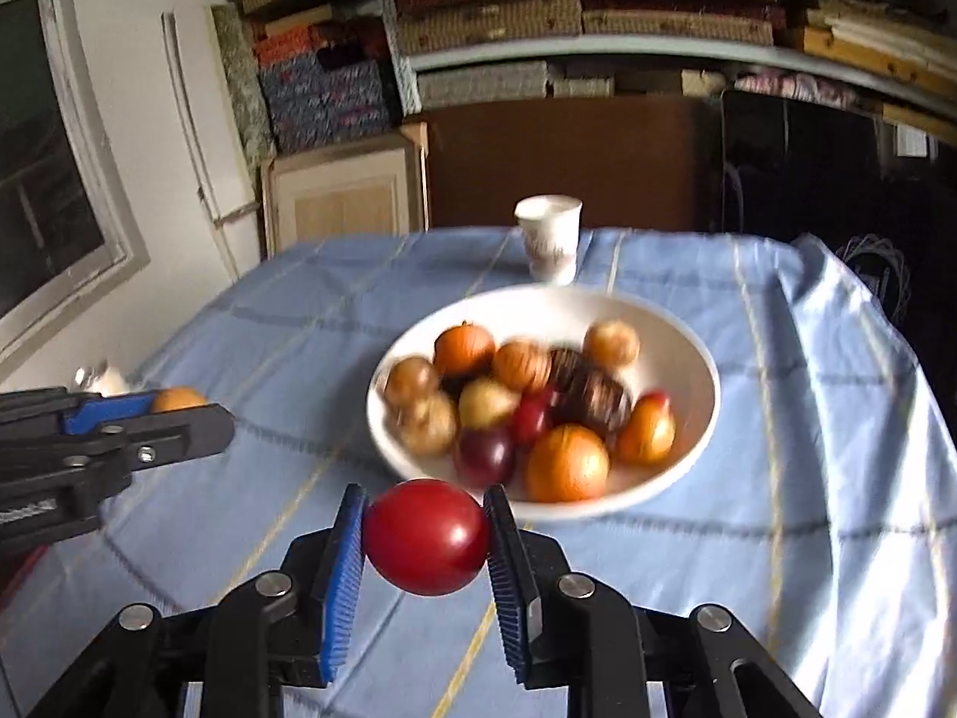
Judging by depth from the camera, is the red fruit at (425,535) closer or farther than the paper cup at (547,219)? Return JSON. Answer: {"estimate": "closer"}
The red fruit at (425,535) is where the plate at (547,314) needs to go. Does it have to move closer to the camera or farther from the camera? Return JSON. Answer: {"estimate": "closer"}
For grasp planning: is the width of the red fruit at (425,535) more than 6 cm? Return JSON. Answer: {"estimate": false}
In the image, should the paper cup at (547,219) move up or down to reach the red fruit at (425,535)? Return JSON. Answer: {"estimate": "down"}
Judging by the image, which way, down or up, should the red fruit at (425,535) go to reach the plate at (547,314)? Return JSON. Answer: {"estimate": "up"}
